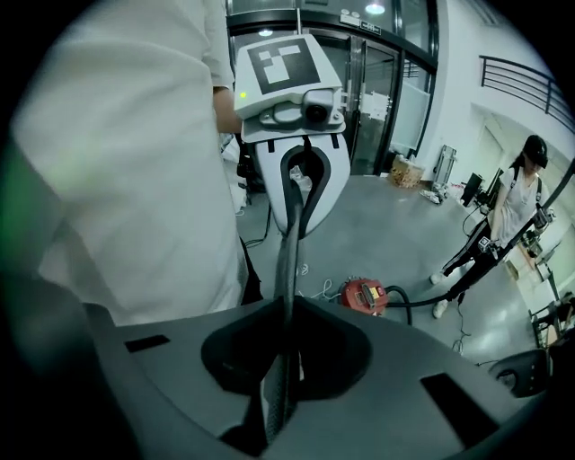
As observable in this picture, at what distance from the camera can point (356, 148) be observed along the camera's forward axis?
2350mm

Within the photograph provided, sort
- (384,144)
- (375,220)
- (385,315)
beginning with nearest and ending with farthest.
(385,315) → (375,220) → (384,144)

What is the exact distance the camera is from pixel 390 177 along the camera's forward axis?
103.29 inches

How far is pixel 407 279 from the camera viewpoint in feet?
3.863

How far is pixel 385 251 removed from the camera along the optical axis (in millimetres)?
1458

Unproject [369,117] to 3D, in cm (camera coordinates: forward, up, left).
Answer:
(189.0, 206.3, -150.8)

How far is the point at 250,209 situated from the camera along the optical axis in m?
2.083

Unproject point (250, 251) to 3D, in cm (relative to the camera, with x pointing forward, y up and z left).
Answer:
(157.1, -28.0, 46.1)

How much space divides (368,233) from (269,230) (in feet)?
4.387

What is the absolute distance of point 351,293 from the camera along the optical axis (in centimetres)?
71.3

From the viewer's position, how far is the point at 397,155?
7.472 ft

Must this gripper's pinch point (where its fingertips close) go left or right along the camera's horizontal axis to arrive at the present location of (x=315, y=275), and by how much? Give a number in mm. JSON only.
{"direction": "right", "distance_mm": 283}

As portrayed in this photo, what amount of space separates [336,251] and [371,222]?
788mm

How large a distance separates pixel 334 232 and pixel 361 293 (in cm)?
106.2

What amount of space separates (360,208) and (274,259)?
1541 mm

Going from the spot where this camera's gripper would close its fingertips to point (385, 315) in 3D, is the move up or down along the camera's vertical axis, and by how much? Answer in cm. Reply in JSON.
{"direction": "down", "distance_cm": 76.4}

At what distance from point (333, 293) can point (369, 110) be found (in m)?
3.031

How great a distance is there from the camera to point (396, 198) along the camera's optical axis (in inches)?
85.80

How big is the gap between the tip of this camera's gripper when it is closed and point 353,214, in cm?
207.3

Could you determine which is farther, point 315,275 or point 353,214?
point 353,214

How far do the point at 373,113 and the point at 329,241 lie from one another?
2.542 m

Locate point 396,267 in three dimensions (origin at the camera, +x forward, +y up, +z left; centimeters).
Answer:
(129.7, -45.9, -124.7)

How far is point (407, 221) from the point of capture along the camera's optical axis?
1.769 metres

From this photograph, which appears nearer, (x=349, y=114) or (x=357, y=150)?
(x=349, y=114)

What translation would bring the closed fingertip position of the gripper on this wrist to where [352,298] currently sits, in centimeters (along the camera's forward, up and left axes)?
(58.4, -35.8, -37.5)

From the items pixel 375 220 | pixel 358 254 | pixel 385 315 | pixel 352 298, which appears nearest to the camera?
pixel 352 298

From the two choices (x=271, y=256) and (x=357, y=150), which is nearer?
(x=271, y=256)
